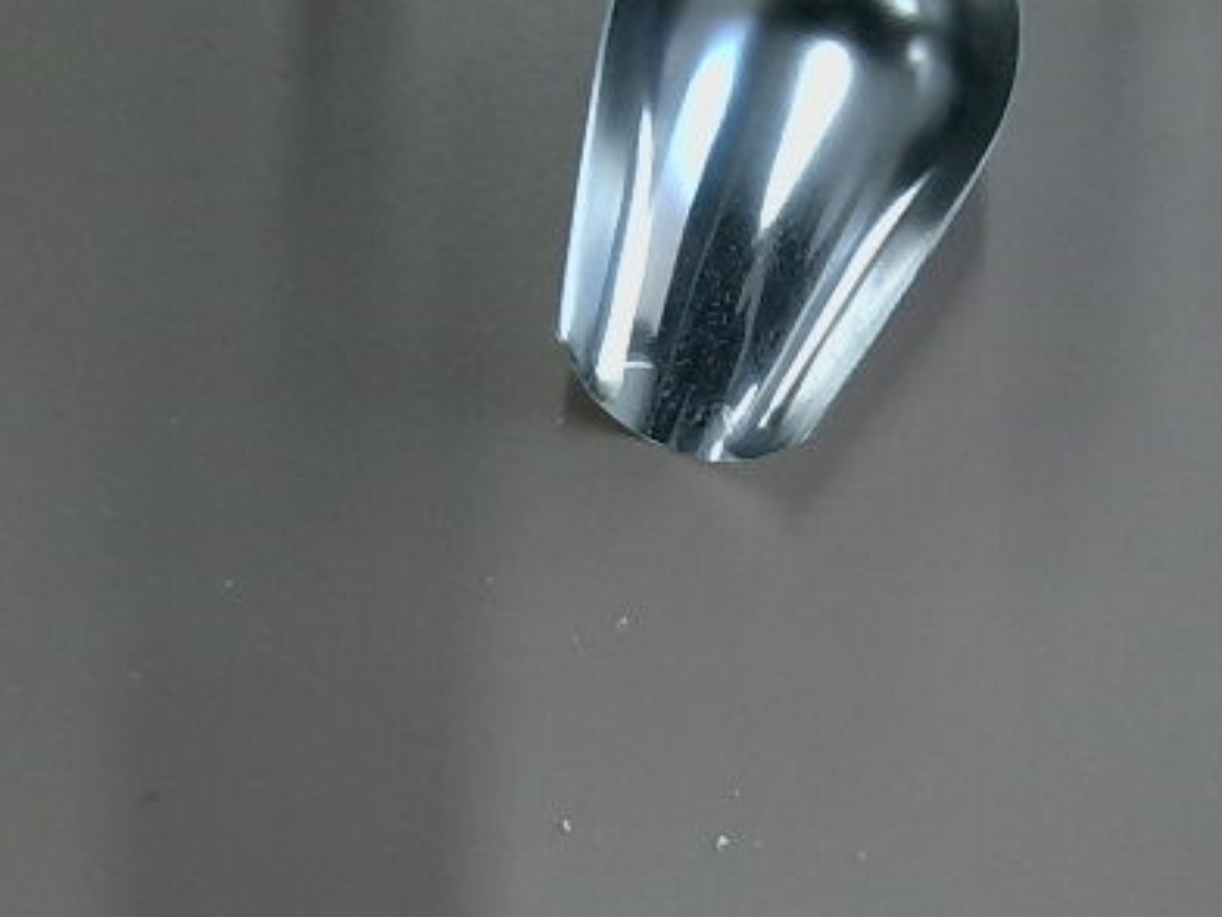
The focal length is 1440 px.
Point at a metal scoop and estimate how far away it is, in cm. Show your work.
Pixel: (802, 76)
Edge pixels: (588, 140), (961, 200)
Span in pixels = √((961 - 588)² + (200 - 140)²) = 378 px
Physical span ≈ 9.0 cm
Depth = focal length × physical span / span in pixels = 1440 × 9.0 / 378 = 34.3 cm
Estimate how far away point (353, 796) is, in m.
0.37
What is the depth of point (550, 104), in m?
0.37
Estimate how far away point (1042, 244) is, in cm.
37.6
